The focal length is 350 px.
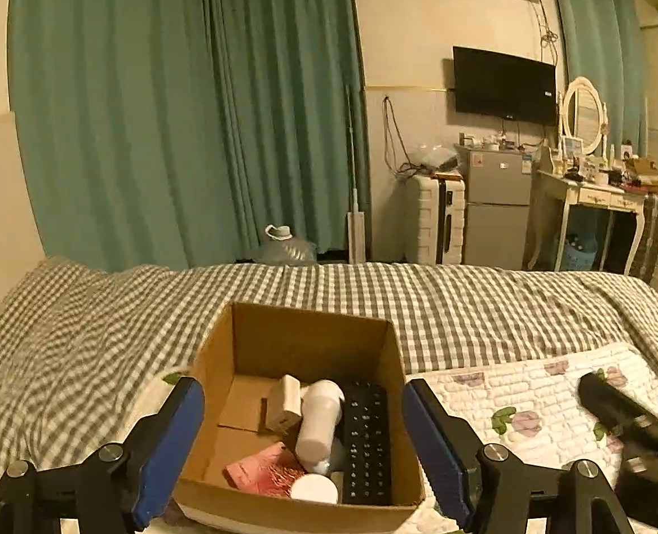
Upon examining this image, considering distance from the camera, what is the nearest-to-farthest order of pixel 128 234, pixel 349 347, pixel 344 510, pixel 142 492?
pixel 142 492 < pixel 344 510 < pixel 349 347 < pixel 128 234

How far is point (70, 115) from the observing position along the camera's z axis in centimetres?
82.2

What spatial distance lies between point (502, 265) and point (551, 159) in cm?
75.6

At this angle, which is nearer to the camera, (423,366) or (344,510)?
(344,510)

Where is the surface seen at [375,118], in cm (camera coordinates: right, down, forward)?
(30.2, -92.6, 201.6)

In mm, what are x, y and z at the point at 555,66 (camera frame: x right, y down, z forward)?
(1513, -1344, 1638)

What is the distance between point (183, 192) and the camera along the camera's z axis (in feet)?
5.216

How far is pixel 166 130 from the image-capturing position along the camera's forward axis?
4.636 ft

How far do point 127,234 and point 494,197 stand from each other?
5.922 ft

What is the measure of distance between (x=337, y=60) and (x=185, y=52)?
93.0 centimetres

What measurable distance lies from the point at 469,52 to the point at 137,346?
223.0 cm

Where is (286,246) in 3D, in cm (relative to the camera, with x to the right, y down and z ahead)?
(-20.7, -10.1, 168.0)

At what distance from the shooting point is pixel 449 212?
177.4cm

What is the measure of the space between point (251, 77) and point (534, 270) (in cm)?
230.3

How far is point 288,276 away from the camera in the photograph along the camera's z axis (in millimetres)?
614

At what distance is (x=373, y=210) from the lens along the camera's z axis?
2.255m

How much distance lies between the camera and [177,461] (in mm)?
79

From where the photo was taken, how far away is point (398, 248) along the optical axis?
2.334 meters

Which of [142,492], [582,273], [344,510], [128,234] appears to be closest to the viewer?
[142,492]

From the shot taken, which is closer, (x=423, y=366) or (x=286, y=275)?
(x=423, y=366)

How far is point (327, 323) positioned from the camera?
0.376 m

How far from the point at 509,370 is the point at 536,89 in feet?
7.019

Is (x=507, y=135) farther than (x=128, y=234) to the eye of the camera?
Yes
